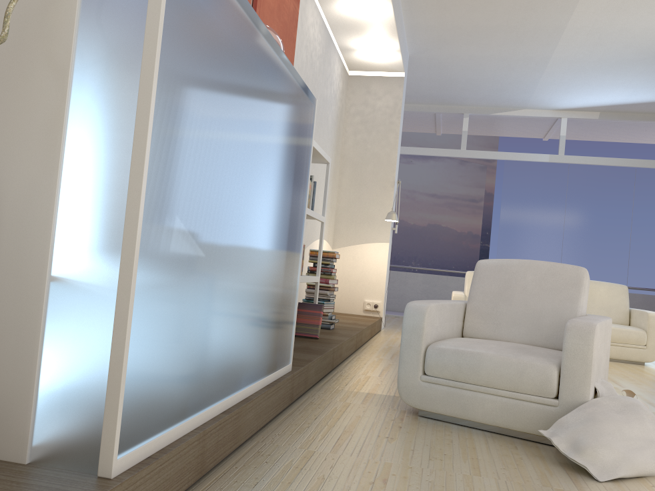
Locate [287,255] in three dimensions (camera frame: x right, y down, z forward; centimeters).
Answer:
(-18, 5, 275)

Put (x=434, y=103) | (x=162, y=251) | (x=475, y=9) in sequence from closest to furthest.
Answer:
(x=162, y=251) < (x=475, y=9) < (x=434, y=103)

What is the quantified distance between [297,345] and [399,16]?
394 cm

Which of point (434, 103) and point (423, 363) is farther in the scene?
point (434, 103)

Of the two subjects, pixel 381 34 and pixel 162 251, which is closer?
pixel 162 251

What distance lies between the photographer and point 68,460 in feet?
4.59

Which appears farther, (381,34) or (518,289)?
(381,34)

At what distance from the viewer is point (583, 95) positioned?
8.66m

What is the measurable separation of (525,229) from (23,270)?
9008 mm

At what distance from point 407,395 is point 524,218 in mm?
7227

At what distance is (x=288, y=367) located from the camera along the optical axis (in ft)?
9.64

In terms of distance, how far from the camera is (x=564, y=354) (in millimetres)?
2627

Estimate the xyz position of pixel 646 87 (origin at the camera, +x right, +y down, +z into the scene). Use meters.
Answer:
(4.38, -2.16, 8.10)

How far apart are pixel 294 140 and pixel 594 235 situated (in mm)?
7955

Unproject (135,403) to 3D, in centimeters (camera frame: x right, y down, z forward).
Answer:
(-47, 39, 145)

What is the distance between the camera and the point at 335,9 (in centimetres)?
582

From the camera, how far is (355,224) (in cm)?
743

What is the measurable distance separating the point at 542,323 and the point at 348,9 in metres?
3.87

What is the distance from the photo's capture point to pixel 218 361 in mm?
1986

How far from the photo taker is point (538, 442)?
8.80 ft

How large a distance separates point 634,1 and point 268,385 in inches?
215

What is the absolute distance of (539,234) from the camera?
374 inches

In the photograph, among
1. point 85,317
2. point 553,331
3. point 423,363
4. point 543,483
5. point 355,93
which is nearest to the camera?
point 85,317
